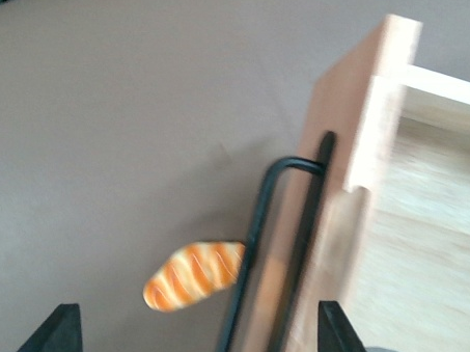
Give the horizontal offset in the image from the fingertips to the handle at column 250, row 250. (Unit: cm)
right 2.7 centimeters
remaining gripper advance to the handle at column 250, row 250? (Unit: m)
0.083 meters
